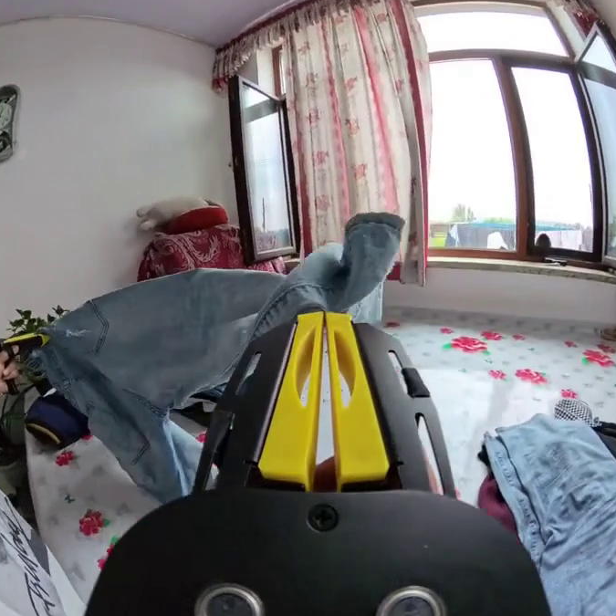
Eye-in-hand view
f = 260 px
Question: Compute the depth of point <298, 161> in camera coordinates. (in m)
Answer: Approx. 1.850 m

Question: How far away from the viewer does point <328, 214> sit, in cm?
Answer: Approx. 188.8 cm

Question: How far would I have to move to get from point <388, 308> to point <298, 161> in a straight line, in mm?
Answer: Approx. 1326 mm

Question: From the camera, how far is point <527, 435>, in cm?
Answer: Approx. 52.7 cm

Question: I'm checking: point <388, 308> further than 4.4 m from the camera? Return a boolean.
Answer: False

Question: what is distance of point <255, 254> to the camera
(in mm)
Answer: Approx. 1761 mm

